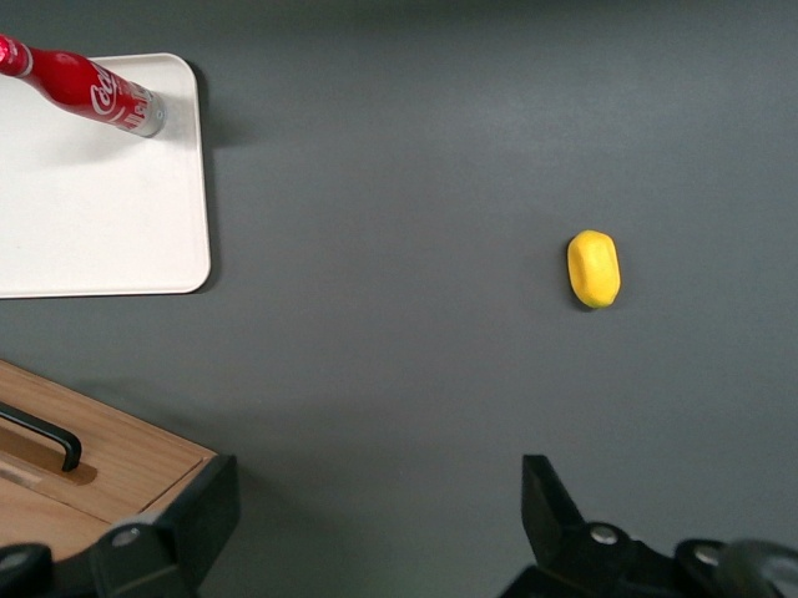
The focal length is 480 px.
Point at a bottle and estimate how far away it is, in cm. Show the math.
Pixel: (76, 84)
Edge pixels: (66, 110), (90, 61)
Size in pixels = √((90 - 66)² + (110 - 61)²) = 55 px
Real size ≈ 5.0 cm
Depth = focal length · real size / size in pixels = 480 · 5.0 / 55 = 43.6 cm
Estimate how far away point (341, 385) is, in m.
0.566
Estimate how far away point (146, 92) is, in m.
0.511
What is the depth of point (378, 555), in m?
0.589
